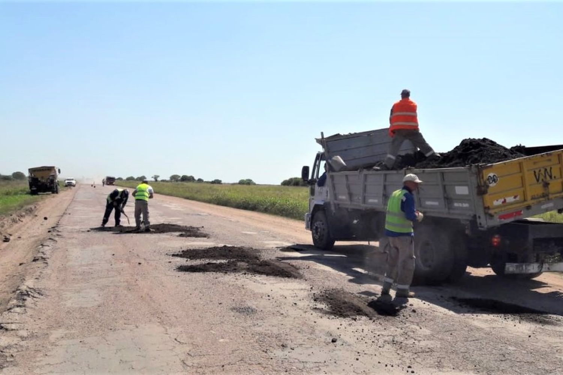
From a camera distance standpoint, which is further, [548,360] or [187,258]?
[187,258]

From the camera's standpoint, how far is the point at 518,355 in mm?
5055

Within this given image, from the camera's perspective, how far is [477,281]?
8945 mm

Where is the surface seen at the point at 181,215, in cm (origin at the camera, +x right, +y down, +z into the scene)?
(-451, 127, 2319)

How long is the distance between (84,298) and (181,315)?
1.72 metres

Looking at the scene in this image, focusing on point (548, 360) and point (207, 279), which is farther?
point (207, 279)

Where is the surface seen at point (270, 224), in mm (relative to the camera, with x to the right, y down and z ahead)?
(-455, 1456, 20547)

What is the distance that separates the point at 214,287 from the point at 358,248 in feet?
21.0

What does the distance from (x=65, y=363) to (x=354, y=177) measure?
7.35m

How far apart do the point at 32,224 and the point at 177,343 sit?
58.2ft

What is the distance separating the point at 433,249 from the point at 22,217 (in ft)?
69.6

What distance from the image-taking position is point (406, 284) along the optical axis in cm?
713

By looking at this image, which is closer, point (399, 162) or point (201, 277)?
point (201, 277)

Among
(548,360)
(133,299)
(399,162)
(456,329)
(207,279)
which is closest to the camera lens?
(548,360)

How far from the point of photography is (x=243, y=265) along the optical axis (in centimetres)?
973

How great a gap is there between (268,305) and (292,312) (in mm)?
468

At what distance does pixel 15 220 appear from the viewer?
2211cm

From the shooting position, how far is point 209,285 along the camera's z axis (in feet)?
26.2

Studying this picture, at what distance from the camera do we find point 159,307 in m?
6.65

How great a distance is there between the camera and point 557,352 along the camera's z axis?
203 inches

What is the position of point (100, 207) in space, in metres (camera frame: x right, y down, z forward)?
(-10.09, 1.12, 28.77)

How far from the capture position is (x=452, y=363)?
4820 millimetres

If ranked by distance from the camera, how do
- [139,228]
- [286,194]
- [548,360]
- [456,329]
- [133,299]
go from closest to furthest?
[548,360] < [456,329] < [133,299] < [139,228] < [286,194]
